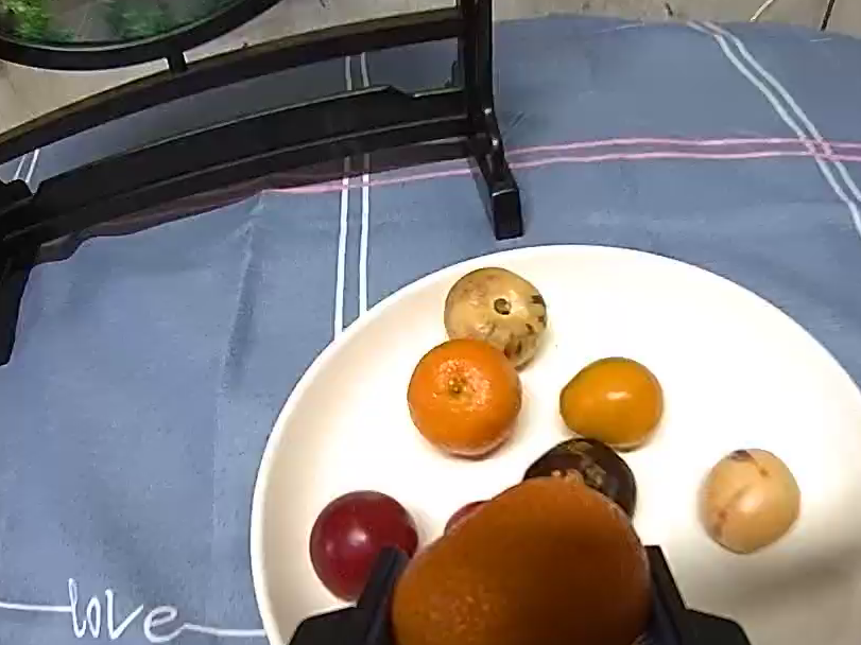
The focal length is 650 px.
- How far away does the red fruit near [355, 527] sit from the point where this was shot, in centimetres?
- Roughly 21.4cm.
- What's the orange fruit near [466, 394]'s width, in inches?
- Somewhere near 1.7in.
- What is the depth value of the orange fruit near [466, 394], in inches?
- About 9.7in from the camera.
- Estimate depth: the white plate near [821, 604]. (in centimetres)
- About 22.6cm.
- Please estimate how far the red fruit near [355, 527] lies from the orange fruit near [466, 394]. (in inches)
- Just about 2.6in.
